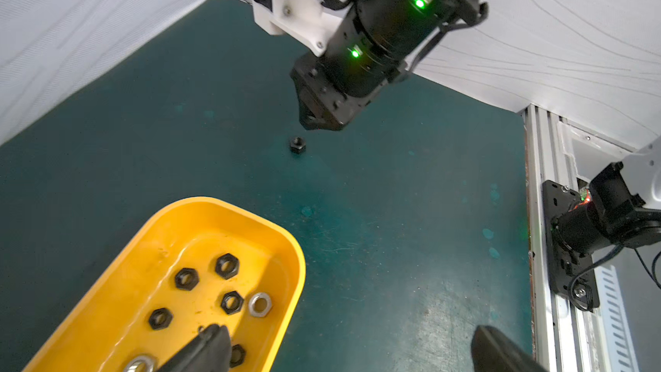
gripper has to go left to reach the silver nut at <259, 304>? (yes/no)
Yes
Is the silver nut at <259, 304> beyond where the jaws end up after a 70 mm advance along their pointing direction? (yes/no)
Yes
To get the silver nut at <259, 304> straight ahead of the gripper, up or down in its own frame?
Down
